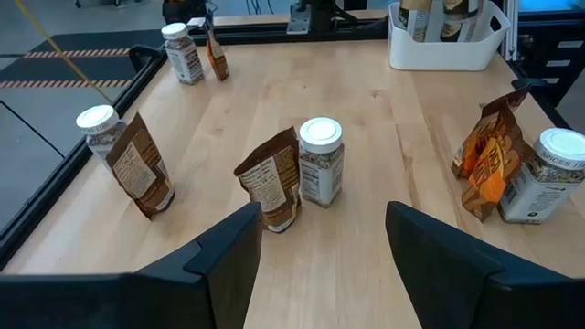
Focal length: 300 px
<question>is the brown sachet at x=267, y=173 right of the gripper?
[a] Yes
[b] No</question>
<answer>b</answer>
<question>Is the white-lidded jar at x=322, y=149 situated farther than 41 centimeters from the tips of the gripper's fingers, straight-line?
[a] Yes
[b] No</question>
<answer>b</answer>
